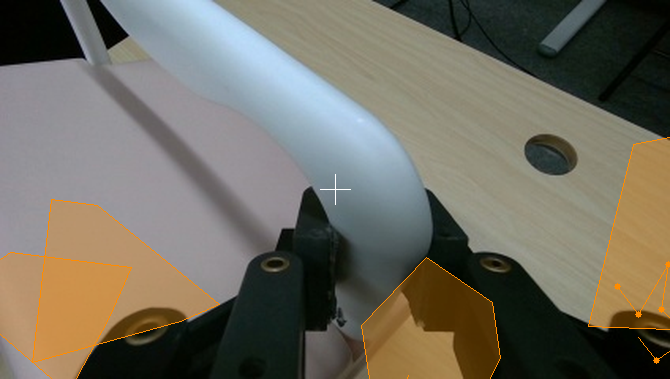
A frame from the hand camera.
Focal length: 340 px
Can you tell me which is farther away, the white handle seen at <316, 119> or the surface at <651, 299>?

the surface at <651, 299>

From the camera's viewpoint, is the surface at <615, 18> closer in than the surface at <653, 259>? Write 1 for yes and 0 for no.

0

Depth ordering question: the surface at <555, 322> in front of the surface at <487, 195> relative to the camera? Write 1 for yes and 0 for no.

1

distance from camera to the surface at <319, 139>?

7.4 cm

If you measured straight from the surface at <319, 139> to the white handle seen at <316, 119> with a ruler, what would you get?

0.4 cm

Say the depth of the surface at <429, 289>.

7.9 cm

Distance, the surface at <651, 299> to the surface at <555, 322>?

31.9 cm

